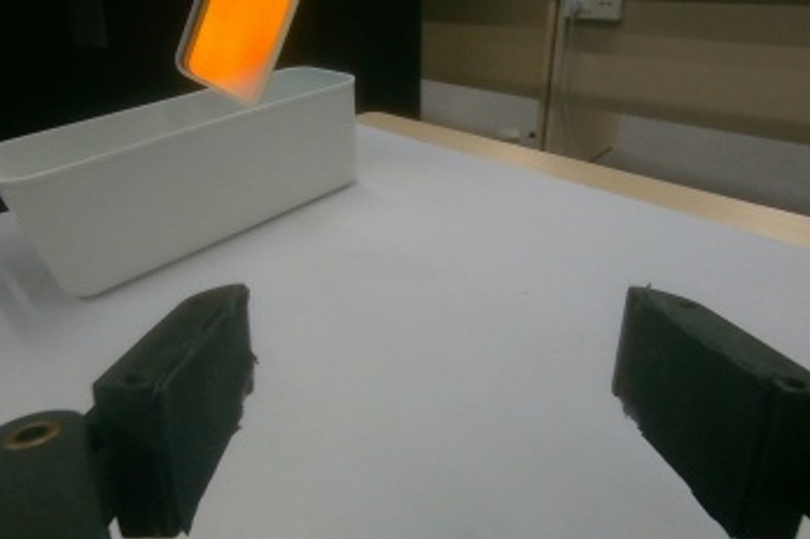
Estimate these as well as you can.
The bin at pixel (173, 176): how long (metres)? Approx. 0.26 metres
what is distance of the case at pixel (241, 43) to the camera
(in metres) Approx. 0.38 metres
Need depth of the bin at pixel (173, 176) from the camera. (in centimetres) Approx. 35 centimetres
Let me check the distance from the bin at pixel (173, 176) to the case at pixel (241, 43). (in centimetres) Approx. 12 centimetres
